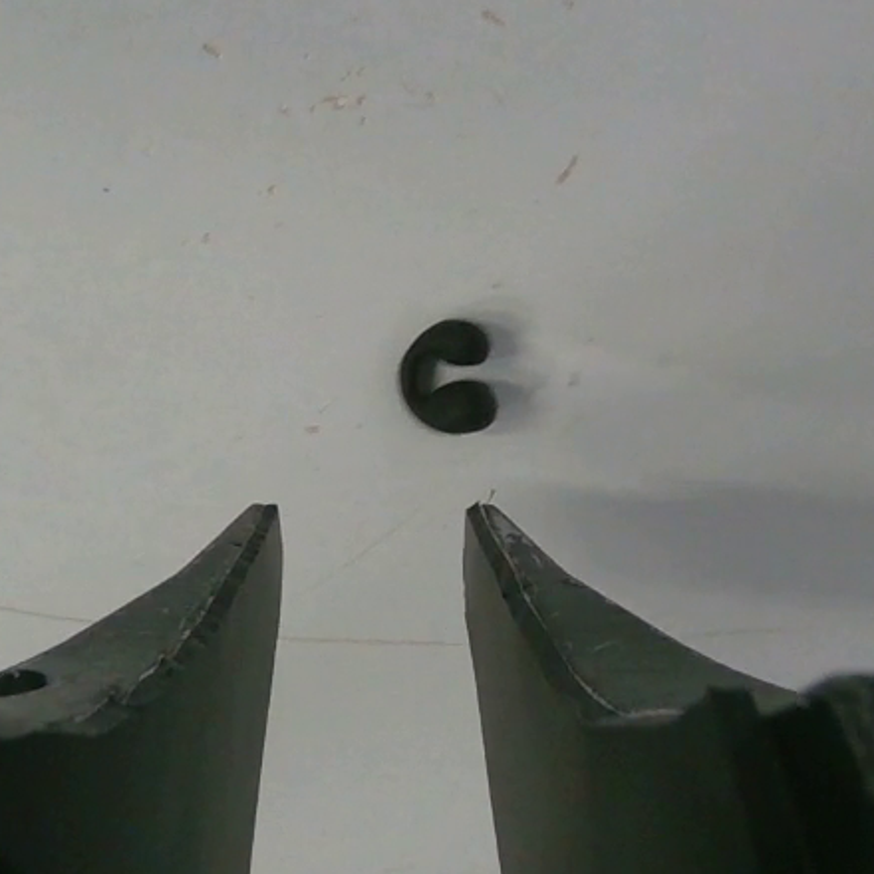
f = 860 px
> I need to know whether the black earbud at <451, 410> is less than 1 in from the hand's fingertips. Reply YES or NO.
NO
